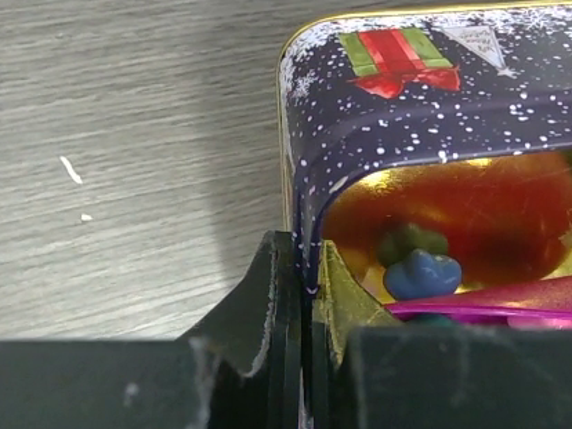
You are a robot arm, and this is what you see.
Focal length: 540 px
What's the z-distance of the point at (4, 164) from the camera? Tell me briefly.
Depth: 186 mm.
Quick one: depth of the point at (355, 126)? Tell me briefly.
Maybe 104 mm.
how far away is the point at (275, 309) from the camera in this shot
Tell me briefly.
Its depth is about 93 mm.
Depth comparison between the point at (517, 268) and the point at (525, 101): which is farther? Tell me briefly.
The point at (517, 268), by depth.
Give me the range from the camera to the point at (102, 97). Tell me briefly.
It's roughly 186 mm from the lens.
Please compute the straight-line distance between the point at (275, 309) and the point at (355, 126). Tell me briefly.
38 mm or so.
